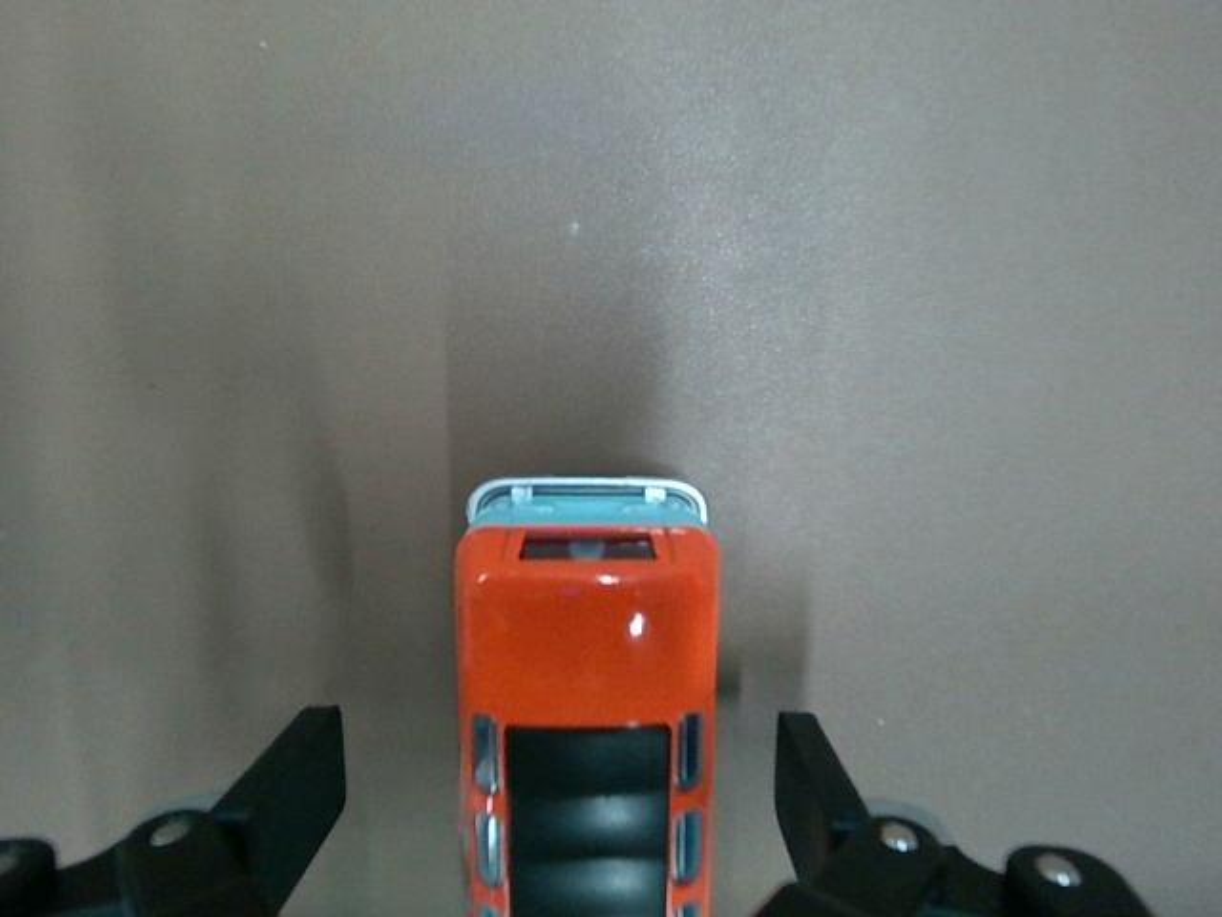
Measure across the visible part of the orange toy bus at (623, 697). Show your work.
Real span ≈ 4.2 cm
Opposite edges: (461, 697), (713, 697)
Apparent span = 713 - 461 = 252 px
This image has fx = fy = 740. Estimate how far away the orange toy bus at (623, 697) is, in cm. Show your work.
Distance from the camera = focal length × real span / apparent span = 740 × 4.2 / 252 = 12.3 cm
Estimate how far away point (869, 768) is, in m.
0.181
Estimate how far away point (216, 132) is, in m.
0.152
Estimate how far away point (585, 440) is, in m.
0.165
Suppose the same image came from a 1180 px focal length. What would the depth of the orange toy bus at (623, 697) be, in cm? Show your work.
Distance from the camera = focal length × real span / apparent span = 1180 × 4.2 / 252 = 19.7 cm
